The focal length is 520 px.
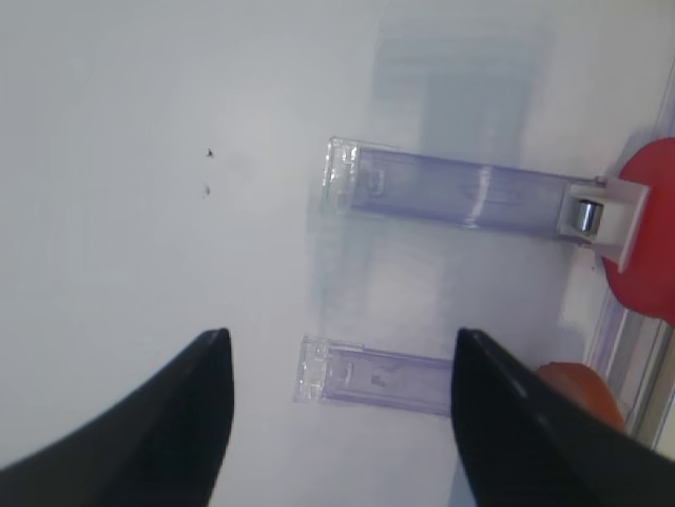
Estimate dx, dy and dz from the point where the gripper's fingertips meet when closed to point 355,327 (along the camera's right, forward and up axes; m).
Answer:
(0.009, 0.174, -0.028)

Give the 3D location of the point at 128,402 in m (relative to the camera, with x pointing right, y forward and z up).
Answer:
(-0.034, 0.083, -0.028)

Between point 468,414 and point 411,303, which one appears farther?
point 411,303

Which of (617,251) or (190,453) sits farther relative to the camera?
(617,251)

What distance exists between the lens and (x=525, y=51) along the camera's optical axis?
0.847ft

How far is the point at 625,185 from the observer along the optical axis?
245 millimetres

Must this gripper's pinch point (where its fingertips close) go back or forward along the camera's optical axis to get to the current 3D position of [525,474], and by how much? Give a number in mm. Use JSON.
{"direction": "back", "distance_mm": 40}

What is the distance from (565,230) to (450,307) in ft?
0.241

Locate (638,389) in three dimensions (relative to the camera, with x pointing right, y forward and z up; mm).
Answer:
(172, 299, -91)

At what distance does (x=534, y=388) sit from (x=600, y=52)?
0.734ft

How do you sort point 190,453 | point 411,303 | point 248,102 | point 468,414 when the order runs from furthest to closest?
point 411,303 → point 248,102 → point 468,414 → point 190,453

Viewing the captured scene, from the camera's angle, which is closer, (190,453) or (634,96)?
(190,453)

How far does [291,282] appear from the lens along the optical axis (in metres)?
0.289

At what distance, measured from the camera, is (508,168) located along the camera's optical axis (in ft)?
0.891

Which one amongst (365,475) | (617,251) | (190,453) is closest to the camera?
(190,453)

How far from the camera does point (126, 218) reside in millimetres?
283

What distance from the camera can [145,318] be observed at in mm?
296

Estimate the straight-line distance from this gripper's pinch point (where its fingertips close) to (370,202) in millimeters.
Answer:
163

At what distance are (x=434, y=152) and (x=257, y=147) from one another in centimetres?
9.3

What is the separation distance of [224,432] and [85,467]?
0.047 m

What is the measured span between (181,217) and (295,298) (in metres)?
0.077

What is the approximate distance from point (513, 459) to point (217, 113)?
8.92 inches

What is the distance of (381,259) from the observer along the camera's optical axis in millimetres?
285

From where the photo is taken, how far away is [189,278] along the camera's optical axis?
290 mm

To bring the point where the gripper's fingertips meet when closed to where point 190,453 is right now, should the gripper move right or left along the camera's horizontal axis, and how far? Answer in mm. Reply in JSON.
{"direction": "left", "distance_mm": 26}

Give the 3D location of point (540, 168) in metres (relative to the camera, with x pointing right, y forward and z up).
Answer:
(0.105, 0.271, 0.032)

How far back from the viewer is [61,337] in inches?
11.76
